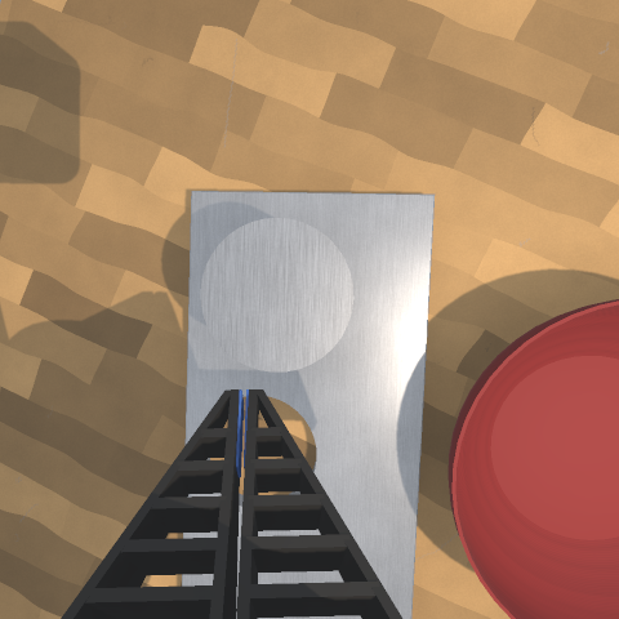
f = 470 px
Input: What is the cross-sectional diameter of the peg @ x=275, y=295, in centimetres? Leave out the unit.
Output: 5
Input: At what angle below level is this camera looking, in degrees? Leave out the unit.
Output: 85
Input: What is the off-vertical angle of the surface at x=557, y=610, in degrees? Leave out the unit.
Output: 26
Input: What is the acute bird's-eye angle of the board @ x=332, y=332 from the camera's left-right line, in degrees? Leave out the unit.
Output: 88
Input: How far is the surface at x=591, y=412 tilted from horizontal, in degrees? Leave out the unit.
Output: 0
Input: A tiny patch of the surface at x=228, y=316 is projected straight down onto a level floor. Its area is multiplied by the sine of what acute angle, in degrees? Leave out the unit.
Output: 90
